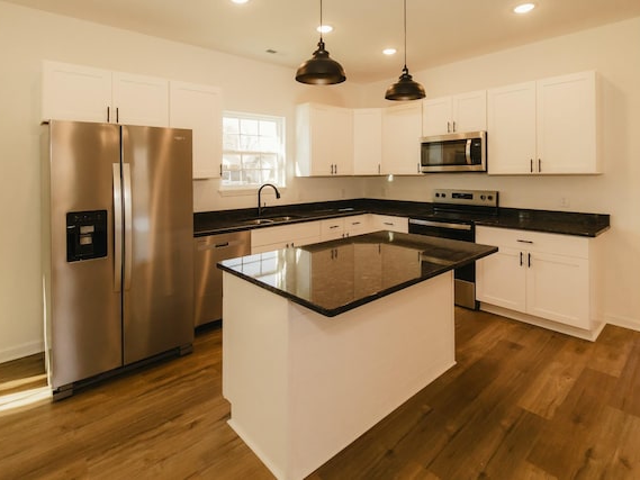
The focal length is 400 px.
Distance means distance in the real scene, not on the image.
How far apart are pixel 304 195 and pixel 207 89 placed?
1.85m

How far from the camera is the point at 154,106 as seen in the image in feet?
10.8

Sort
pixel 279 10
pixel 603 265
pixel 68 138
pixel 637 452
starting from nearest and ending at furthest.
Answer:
1. pixel 637 452
2. pixel 68 138
3. pixel 279 10
4. pixel 603 265

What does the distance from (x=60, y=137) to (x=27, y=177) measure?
94cm

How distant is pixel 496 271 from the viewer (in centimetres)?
392

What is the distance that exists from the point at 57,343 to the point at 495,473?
8.63 feet

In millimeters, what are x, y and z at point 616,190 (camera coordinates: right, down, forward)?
(2667, -445, 3651)

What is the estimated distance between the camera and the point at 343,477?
1.89 m

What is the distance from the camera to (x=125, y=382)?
2743mm

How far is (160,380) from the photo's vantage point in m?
2.77

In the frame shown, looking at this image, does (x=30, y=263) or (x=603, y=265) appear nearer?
(x=30, y=263)

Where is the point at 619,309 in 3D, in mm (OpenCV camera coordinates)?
(2771, 646, 3765)

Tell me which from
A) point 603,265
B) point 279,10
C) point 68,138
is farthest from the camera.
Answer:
point 603,265

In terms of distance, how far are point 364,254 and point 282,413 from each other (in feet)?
3.42

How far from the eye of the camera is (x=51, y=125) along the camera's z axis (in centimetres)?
238

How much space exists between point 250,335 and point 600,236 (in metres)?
3.33

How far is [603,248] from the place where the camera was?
12.3 feet

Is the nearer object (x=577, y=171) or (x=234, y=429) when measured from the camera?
(x=234, y=429)

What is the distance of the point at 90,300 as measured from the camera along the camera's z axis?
2.61 meters

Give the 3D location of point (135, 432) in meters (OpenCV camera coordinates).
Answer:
(-1.03, 1.08, 2.20)

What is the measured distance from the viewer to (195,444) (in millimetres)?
2100

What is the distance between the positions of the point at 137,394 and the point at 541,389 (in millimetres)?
2665
